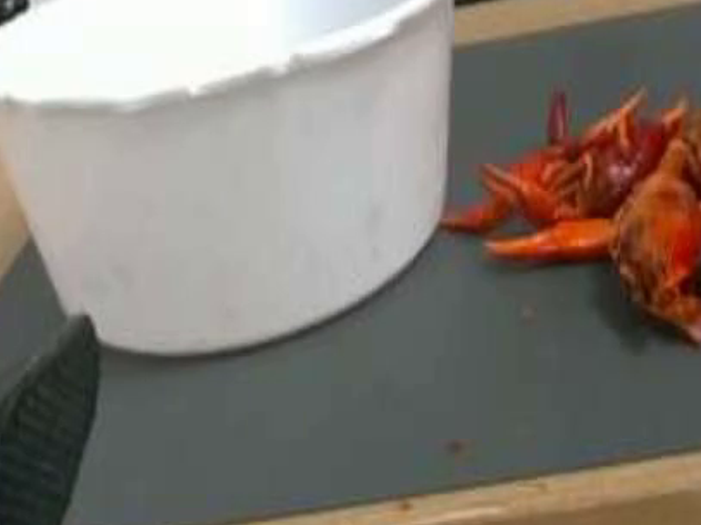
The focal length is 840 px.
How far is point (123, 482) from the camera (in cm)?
29.1
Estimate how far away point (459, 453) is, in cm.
27.5
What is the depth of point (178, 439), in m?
0.305
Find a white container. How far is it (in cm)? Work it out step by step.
Pixel: (219, 117)
Endpoints: (22, 205), (448, 84)
Span in pixels = √((448 − 22)² + (205 − 84)²) = 443 px
Physical span ≈ 17.8 cm
Distance from the camera = focal length × physical span ÷ span in pixels = 840 × 17.8 ÷ 443 = 33.8 cm
